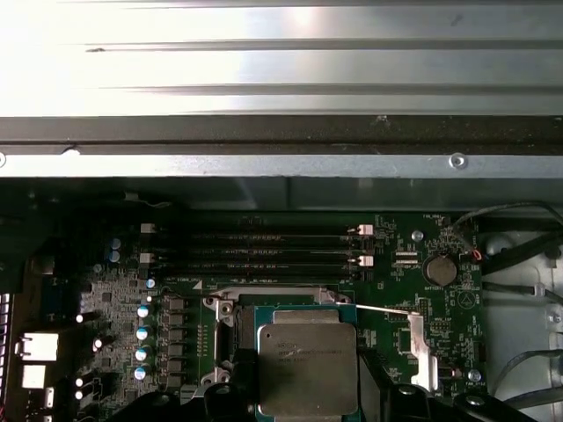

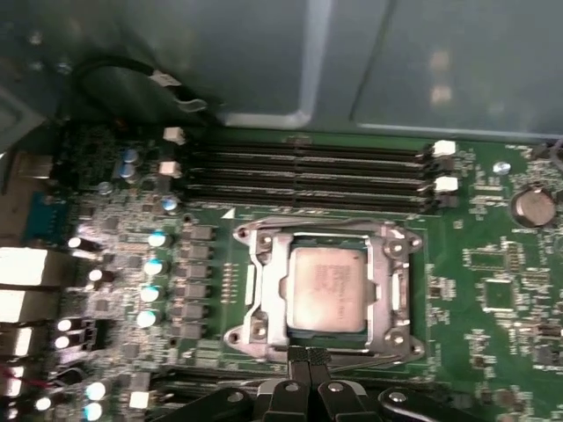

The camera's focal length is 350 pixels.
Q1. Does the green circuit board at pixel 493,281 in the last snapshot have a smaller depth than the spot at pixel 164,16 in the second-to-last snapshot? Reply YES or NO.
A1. YES

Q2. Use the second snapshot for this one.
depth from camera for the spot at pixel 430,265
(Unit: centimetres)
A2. 18.8 centimeters

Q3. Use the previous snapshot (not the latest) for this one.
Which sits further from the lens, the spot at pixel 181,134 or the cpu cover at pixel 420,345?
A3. the cpu cover at pixel 420,345

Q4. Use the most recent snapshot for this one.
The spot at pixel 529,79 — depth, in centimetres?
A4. 15.1 centimeters

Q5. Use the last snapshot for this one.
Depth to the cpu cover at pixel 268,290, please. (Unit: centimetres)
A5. 18.0 centimeters

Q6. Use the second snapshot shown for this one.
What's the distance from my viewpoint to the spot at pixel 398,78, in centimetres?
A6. 15.6 centimeters

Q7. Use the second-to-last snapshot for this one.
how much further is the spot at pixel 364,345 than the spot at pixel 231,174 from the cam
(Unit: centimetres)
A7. 13.5 centimeters

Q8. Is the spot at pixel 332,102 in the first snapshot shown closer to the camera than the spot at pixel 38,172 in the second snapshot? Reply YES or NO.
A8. NO

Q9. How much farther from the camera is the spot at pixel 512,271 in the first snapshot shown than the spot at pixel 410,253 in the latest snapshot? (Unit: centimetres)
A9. 6.6 centimeters

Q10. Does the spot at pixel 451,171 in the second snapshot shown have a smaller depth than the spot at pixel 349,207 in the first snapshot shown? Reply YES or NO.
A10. YES

